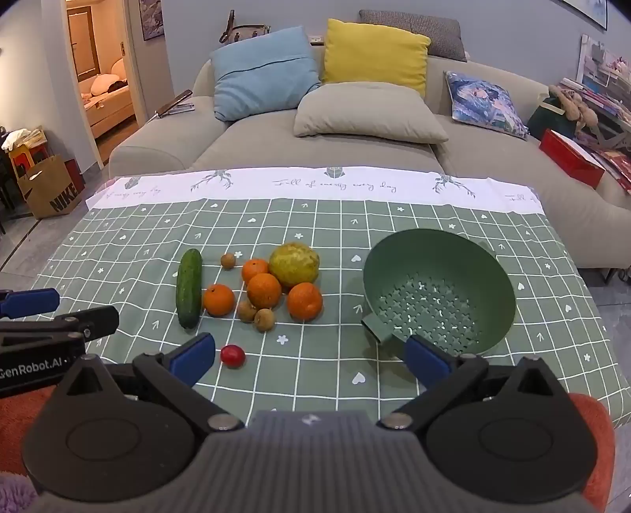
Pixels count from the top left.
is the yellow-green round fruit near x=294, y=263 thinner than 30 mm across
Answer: no
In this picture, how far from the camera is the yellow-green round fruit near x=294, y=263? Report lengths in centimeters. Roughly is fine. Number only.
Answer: 39
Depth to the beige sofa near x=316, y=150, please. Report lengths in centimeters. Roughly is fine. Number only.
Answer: 75
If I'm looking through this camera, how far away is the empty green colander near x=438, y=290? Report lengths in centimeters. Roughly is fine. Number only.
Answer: 40
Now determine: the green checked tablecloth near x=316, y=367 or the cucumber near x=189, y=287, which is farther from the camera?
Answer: cucumber
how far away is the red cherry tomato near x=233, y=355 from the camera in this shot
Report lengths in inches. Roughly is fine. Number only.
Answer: 13
